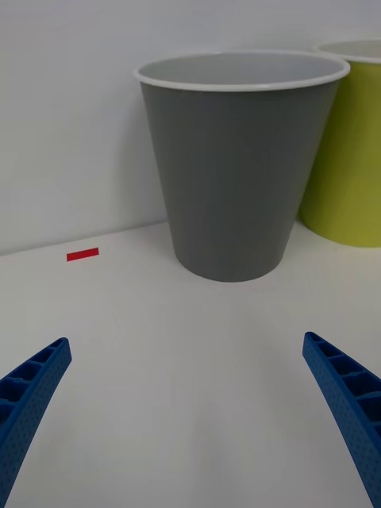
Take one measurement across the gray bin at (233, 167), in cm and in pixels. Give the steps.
Actual span: about 27.7 cm
Edges: (239, 52), (276, 266)
Span in pixels = sqrt((276 - 239)^2 + (266 - 52)^2) = 217 px
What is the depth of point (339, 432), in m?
0.254
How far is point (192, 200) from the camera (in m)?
0.333
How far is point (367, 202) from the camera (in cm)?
39.4
